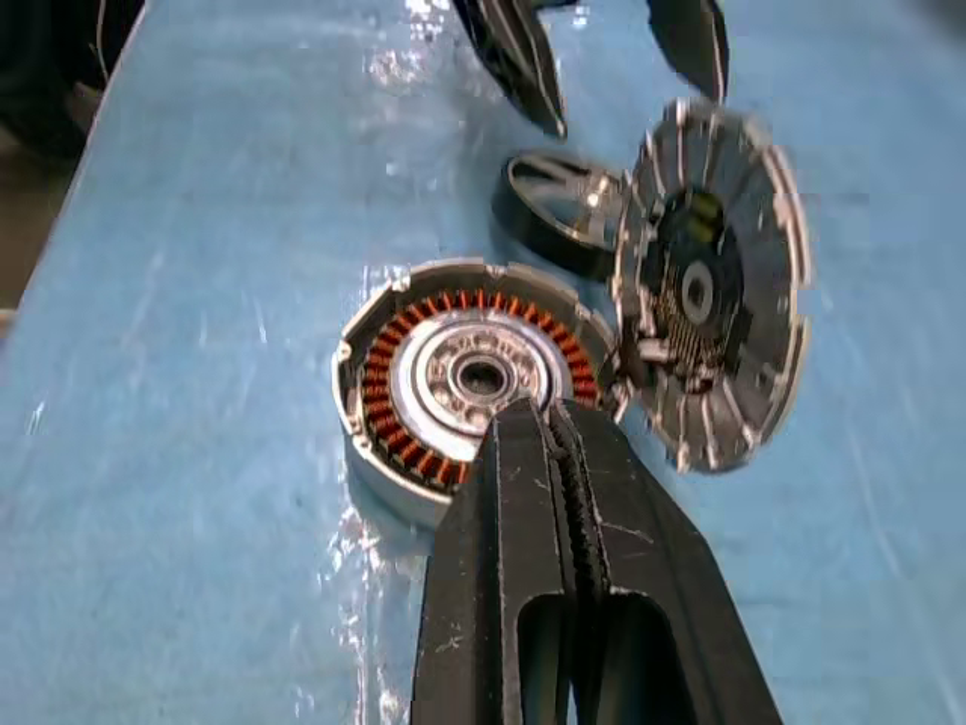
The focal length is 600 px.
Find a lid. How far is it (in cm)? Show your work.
Location: (713, 237)
Endpoints: (703, 470), (717, 106)
Apparent size = sqrt((717 - 703)^2 + (470 - 106)^2) = 364 px
Physical size ≈ 8.6 cm
Depth = focal length * physical size / apparent size = 600 * 8.6 / 364 = 14.2 cm
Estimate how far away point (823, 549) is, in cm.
20.2
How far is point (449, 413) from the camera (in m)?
0.185
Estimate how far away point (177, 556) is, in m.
0.183
